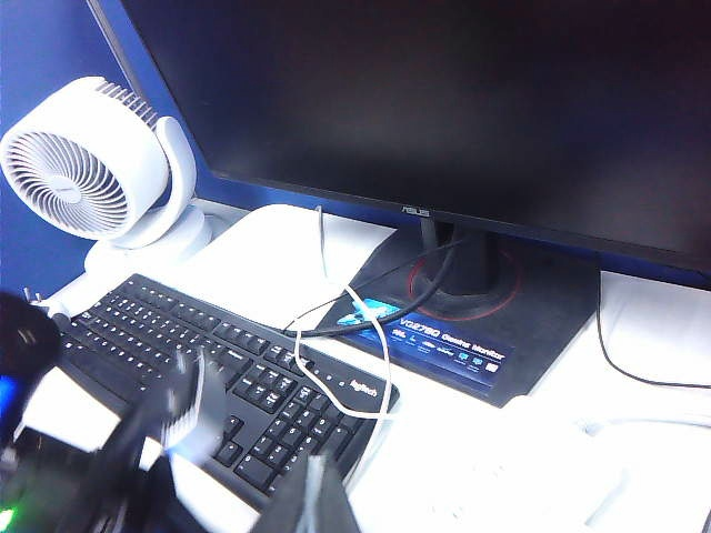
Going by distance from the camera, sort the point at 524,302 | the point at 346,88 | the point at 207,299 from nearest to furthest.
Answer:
1. the point at 346,88
2. the point at 524,302
3. the point at 207,299

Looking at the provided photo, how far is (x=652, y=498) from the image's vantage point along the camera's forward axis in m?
0.356

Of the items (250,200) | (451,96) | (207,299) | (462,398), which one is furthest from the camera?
(250,200)

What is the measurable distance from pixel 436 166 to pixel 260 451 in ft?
0.939

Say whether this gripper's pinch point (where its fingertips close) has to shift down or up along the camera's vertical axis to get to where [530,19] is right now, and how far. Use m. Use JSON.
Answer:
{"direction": "up", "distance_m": 0.175}

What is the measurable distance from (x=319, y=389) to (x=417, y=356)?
100mm

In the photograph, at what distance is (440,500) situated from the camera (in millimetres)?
362

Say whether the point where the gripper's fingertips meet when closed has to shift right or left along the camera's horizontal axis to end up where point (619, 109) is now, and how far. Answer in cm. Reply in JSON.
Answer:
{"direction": "right", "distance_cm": 15.7}

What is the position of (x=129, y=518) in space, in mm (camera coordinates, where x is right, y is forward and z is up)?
(-124, 270, -135)

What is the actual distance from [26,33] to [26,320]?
0.715m

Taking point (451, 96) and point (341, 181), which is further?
point (341, 181)

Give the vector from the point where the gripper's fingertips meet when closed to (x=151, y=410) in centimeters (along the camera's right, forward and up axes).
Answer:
(-10.1, 16.9, -3.9)

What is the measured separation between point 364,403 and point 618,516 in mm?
209

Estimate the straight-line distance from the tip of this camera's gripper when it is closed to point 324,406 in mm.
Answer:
378

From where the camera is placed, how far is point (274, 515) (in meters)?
0.078

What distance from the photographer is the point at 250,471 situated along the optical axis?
0.431 meters

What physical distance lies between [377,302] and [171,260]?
0.379m

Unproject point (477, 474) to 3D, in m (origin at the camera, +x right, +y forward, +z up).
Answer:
(0.084, 0.371, -0.154)

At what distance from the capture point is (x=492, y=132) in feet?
1.151

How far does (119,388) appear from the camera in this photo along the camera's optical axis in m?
0.549

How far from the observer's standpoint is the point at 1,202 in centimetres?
74.9

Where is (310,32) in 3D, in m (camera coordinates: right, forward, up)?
(-0.039, 0.384, 0.175)

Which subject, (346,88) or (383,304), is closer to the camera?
(346,88)

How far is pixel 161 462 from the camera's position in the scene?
1.015 ft

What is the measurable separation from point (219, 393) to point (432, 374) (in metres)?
0.252

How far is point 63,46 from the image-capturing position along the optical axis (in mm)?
809

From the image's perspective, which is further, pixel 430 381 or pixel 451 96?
pixel 430 381
